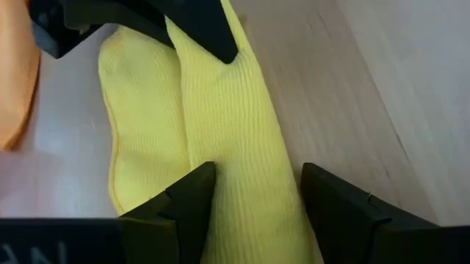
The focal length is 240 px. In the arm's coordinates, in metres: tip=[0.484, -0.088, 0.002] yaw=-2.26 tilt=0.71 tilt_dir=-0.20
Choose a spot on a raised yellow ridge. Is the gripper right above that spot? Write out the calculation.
Raised yellow ridge: at (249, 147)
Going straight down, the gripper lands at: (259, 175)
Gap right in the picture: about 0.000 m
Gap up in the picture: about 0.011 m
Picture right, in the arm's axes = (cos(yaw), sin(yaw)) = (cos(-2.26), sin(-2.26)) = (-0.636, -0.772)
Picture up, in the arm's axes = (-sin(yaw), cos(yaw)) = (0.772, -0.636)
Move = gap right * picture right + gap up * picture up = 0.000 * (-0.636, -0.772) + 0.011 * (0.772, -0.636) = (0.008, -0.007) m
Target = tip + move = (0.484, -0.088) + (0.008, -0.007) = (0.492, -0.095) m
Distance to move = sqrt(0.008^2 + (-0.007)^2) = 0.011 m
Lined up (within 0.02 m)? 0.011 < 0.02, so yes
